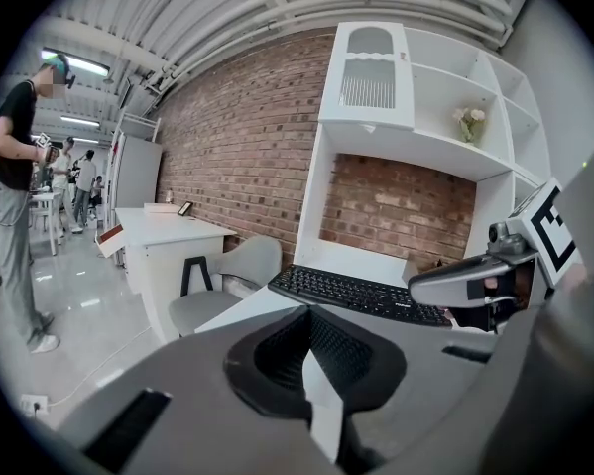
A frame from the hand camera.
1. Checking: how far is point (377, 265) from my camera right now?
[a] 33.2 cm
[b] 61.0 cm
b
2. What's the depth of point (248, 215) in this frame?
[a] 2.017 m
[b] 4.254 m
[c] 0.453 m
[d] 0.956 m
d
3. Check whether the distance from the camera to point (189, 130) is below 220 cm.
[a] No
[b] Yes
b
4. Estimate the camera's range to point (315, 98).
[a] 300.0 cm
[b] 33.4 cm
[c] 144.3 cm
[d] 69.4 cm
d
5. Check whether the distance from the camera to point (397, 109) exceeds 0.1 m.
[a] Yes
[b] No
a
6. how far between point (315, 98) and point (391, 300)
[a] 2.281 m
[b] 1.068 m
b
